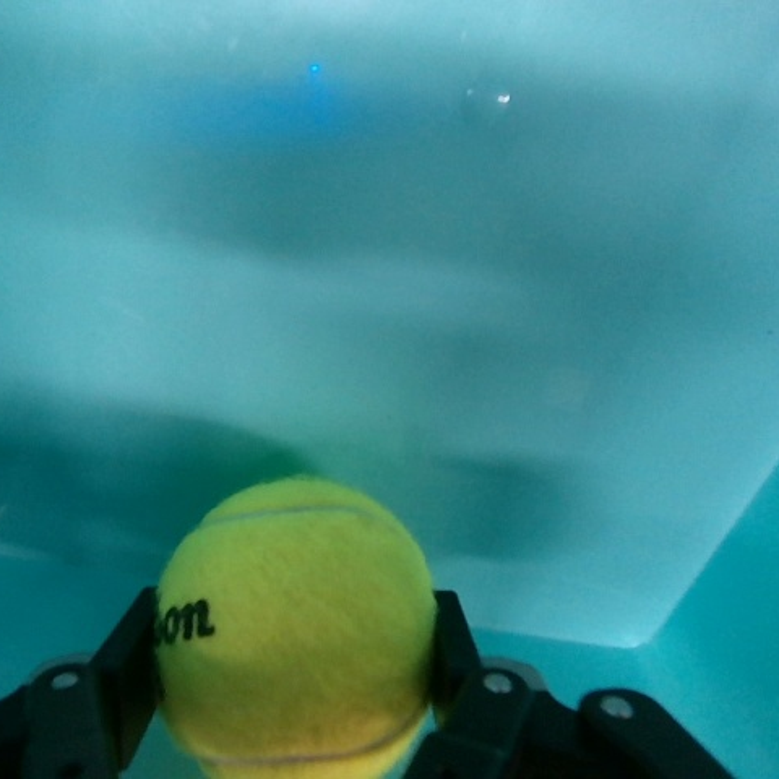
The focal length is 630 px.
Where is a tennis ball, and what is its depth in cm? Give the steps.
Position in the image: (296, 599)
Edges: (156, 628), (432, 628)
Apparent size = 432 - 156 = 276 px
Physical size ≈ 5.6 cm
Depth = focal length × physical size / apparent size = 630 × 5.6 / 276 = 12.8 cm
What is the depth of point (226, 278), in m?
0.145
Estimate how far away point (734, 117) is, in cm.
12.8
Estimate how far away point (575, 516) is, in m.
0.182
